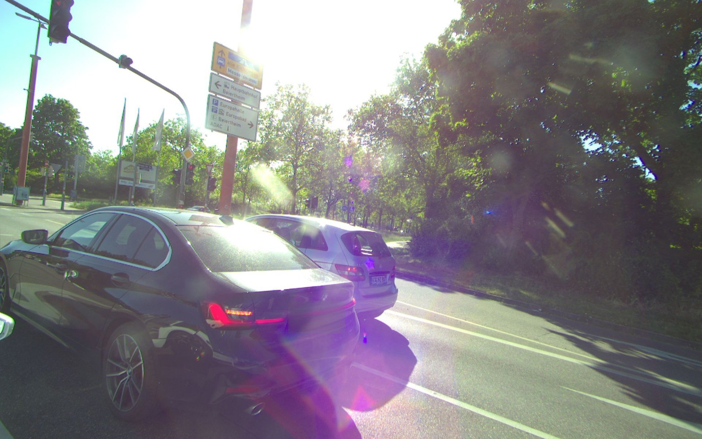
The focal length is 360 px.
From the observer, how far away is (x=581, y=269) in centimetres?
1205

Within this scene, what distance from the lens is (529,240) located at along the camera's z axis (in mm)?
14718

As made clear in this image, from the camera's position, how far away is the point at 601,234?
15.4 m

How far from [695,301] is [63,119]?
70.0 metres

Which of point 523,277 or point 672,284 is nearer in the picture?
point 672,284

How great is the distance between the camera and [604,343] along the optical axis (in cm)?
706

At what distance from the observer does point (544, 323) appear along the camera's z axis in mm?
8391

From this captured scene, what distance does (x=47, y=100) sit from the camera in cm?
5408

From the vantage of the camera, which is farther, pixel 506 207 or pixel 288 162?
pixel 288 162

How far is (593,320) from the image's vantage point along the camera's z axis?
9.01m

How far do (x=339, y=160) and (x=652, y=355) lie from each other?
2779cm

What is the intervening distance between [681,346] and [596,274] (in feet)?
13.0

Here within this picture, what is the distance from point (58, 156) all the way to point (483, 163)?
6316 centimetres

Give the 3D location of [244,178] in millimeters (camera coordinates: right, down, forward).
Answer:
(-16048, -7231, 53711)

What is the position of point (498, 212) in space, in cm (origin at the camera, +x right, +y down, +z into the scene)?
(680, -77, 1678)

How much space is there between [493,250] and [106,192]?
66.9 m

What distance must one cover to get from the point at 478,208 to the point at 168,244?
16.5 m

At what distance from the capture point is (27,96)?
2517 cm

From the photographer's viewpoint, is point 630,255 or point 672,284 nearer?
point 672,284

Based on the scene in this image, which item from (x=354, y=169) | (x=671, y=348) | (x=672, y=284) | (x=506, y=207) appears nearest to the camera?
(x=671, y=348)

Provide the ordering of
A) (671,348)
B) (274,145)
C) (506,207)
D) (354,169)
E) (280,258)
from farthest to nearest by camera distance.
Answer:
(274,145), (354,169), (506,207), (671,348), (280,258)

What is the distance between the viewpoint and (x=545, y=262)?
1277 cm

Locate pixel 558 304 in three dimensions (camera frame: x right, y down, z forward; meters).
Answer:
(5.78, 2.04, 10.13)
